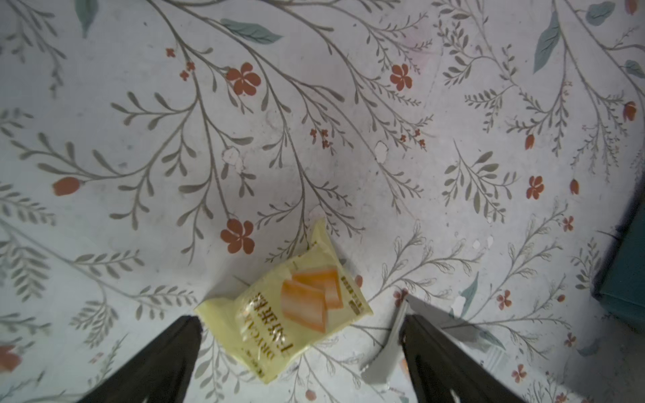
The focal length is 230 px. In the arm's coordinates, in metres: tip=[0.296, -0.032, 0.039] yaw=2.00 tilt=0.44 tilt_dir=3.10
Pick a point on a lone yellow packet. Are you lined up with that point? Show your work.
Lone yellow packet: at (289, 311)
Where the gripper would land: (301, 309)
Gap right in the image ≈ -0.006 m
Gap up in the image ≈ -0.001 m
Image right, in the arm's axes = (cos(yaw), sin(yaw)) = (cos(2.00), sin(2.00)) = (-0.416, 0.909)
Image up, in the arm's axes = (-sin(yaw), cos(yaw)) = (-0.909, -0.416)
Move = gap right * image right + gap up * image up = -0.006 * (-0.416, 0.909) + (-0.001) * (-0.909, -0.416) = (0.003, -0.005) m
Target = tip + move = (0.296, -0.032) + (0.003, -0.005) = (0.299, -0.037) m
Length of the move = sqrt(0.003^2 + (-0.005)^2) = 0.006 m
Lined up (within 0.02 m)? 0.006 < 0.02, so yes
